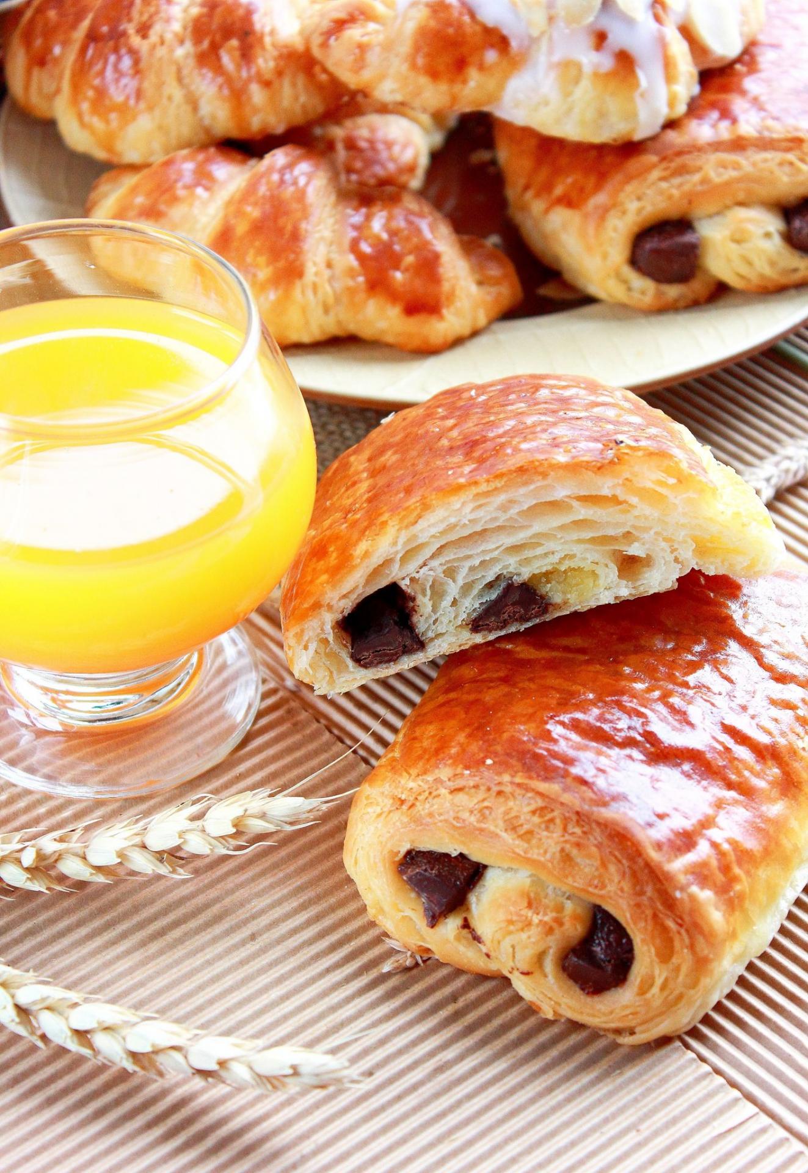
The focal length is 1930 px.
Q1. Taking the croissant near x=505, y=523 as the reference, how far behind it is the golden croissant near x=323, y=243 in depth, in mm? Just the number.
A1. 108

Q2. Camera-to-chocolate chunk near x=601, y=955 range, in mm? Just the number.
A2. 335

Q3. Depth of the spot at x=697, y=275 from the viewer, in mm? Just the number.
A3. 478

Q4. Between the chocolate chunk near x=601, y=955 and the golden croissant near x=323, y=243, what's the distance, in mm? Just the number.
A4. 204

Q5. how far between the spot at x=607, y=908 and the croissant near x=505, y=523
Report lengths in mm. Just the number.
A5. 74

